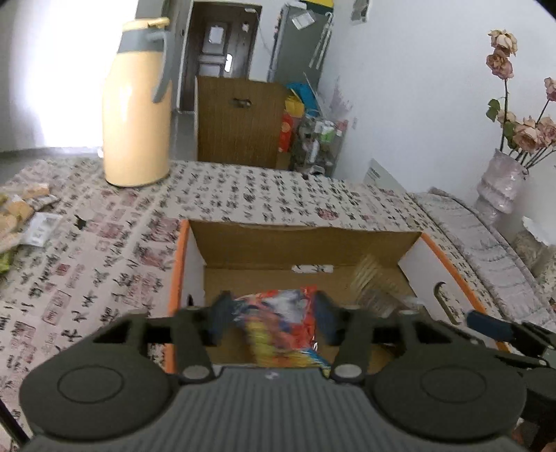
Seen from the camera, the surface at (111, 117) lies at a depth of 0.348 m.
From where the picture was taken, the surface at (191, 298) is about 0.220 m away.
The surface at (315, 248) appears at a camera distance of 0.314 m.
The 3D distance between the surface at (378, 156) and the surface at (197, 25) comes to 3.995 m.
